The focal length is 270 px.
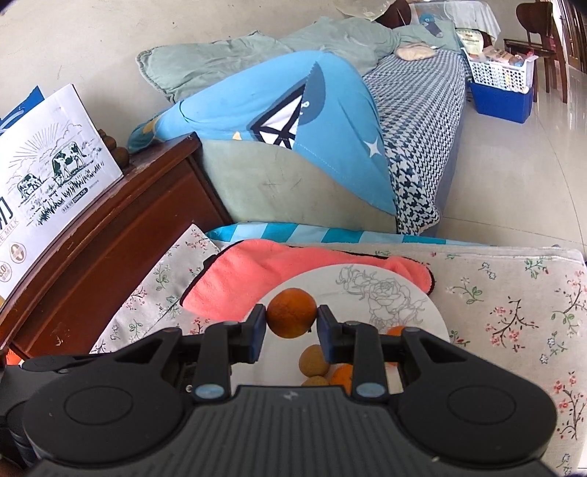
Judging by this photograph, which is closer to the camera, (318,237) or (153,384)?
(153,384)

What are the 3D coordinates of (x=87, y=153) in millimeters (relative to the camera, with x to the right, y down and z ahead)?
(-326, -152, 335)

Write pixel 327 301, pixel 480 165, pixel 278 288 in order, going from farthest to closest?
pixel 480 165
pixel 278 288
pixel 327 301

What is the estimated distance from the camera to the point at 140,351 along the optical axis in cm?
7.4

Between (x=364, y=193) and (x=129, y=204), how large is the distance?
342 mm

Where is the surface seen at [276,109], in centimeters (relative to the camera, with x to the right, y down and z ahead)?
(-1.6, -16.5, 30.1)

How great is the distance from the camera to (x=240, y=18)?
0.827 meters

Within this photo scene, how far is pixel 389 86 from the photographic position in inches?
29.28

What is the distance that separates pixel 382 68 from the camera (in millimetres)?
1002

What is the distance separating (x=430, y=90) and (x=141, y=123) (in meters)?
0.857

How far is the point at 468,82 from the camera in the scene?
1.109m

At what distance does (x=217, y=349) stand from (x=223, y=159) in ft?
1.323

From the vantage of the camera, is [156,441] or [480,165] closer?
[156,441]

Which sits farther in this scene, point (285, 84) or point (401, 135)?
point (401, 135)

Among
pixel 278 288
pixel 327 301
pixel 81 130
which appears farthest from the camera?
pixel 81 130

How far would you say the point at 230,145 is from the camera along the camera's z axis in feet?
1.295

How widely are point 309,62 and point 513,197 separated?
861 mm

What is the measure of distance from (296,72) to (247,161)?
0.558ft

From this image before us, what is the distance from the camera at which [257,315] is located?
0.394ft

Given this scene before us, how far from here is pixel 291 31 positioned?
1041 millimetres

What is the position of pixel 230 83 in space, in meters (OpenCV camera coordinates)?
(-0.081, -0.224, 0.322)

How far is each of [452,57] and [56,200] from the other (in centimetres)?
169.2

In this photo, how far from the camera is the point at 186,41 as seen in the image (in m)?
0.693
